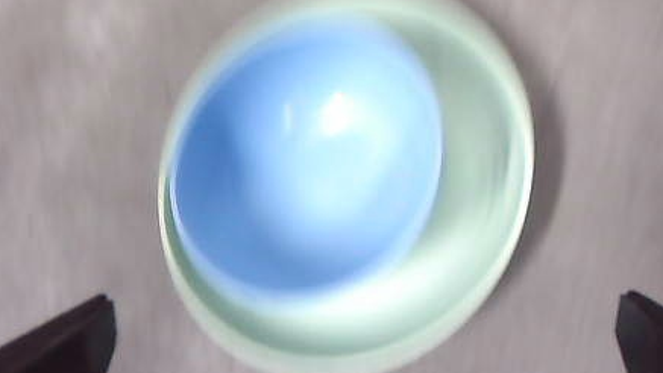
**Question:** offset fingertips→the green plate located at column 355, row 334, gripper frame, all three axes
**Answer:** Left 0.5 centimetres, down 13.5 centimetres, forward 17.8 centimetres.

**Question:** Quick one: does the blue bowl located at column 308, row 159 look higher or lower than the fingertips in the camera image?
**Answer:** Higher.

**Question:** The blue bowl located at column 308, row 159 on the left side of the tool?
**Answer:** Yep.

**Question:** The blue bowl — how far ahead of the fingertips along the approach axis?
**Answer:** 24.3 centimetres.

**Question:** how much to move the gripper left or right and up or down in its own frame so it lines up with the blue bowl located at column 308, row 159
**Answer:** Left 3.2 centimetres, down 6.8 centimetres.

